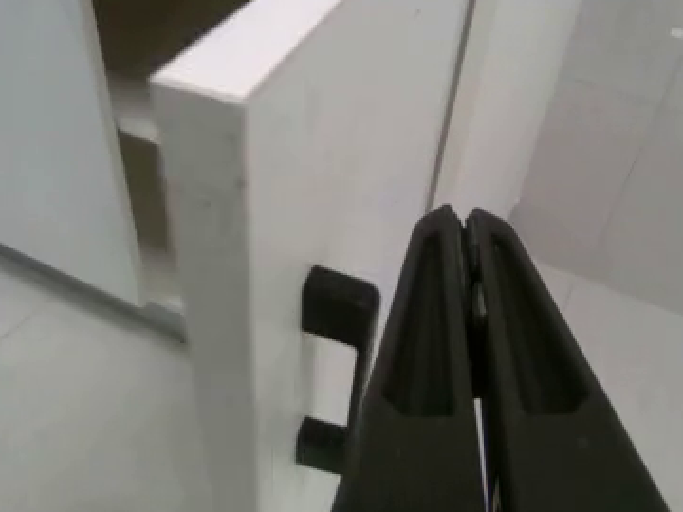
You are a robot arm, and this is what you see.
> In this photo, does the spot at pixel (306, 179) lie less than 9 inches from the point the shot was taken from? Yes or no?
Yes
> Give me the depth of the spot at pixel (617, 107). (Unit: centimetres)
103.7 centimetres
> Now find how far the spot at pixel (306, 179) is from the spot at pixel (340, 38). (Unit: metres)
0.034 metres
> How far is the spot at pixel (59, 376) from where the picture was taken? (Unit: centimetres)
97.2 centimetres
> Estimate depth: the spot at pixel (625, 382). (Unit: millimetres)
1004 millimetres
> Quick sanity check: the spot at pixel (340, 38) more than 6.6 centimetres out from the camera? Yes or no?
Yes
